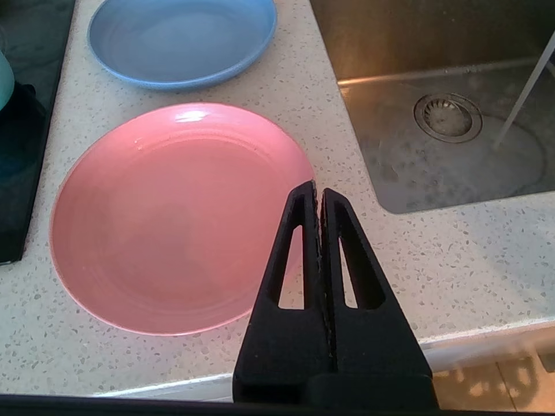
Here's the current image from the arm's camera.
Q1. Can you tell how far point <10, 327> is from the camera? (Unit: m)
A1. Its depth is about 0.269 m.

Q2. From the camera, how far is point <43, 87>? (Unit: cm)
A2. Maybe 39.5 cm.

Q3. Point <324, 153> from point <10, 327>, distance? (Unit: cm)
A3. My estimate is 28.3 cm.

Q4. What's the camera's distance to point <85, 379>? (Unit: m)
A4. It's roughly 0.250 m from the lens.

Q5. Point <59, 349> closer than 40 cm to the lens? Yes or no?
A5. yes

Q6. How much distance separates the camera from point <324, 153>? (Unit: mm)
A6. About 344 mm.

